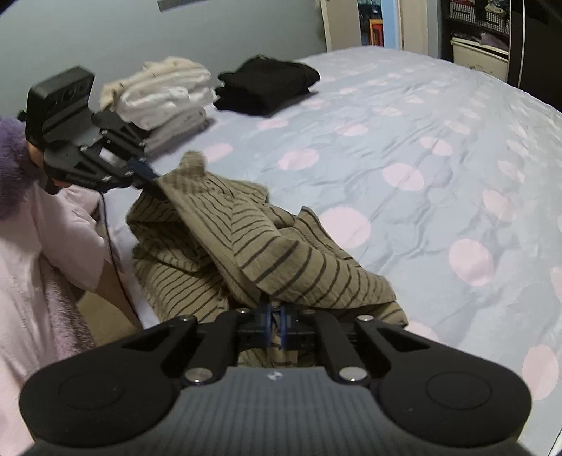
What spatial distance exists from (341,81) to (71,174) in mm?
828

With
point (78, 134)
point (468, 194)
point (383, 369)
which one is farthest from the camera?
point (468, 194)

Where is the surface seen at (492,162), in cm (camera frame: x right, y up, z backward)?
(43.4, 15.4, -38.4)

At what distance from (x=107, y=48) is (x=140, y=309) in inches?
65.88

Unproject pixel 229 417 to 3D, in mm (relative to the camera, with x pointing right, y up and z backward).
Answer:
(-9, -36, -44)

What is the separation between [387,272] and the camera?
28.2 centimetres

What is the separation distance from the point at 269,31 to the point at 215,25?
43.1cm

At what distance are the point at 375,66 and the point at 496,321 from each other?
3.471 ft

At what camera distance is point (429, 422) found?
3.8 cm

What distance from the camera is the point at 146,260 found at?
308mm

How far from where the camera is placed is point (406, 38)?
234.1cm

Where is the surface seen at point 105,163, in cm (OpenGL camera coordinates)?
(-16.9, 7.5, -21.8)

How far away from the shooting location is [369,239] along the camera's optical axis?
0.315 meters

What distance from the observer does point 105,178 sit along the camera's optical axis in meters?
0.213

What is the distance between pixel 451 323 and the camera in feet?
0.740

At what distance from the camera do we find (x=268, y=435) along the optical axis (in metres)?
0.040

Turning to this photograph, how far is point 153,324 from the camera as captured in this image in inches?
11.53

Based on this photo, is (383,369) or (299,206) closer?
(383,369)

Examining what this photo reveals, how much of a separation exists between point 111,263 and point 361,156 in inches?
18.81

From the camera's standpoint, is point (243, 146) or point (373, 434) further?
point (243, 146)

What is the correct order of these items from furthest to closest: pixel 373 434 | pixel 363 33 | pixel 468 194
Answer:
pixel 363 33, pixel 468 194, pixel 373 434

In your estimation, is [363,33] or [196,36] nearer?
[196,36]

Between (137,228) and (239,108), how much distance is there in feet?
1.582
